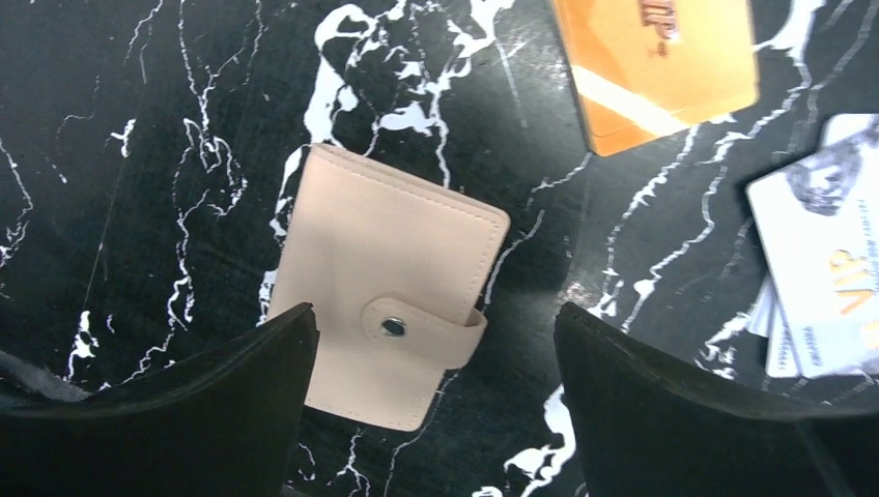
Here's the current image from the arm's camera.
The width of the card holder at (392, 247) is 84 millimetres.
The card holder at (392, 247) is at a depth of 163 millimetres.
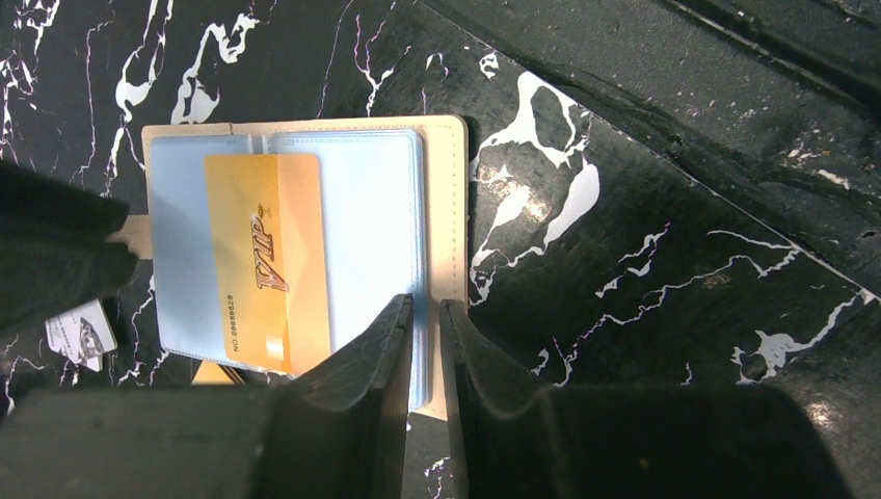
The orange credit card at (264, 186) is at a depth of 164 millimetres.
